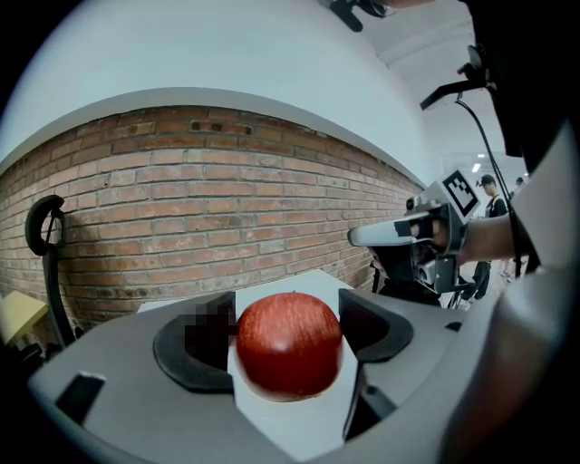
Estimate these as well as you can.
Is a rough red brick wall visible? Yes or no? Yes
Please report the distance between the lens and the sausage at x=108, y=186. I can't spot any sausage.
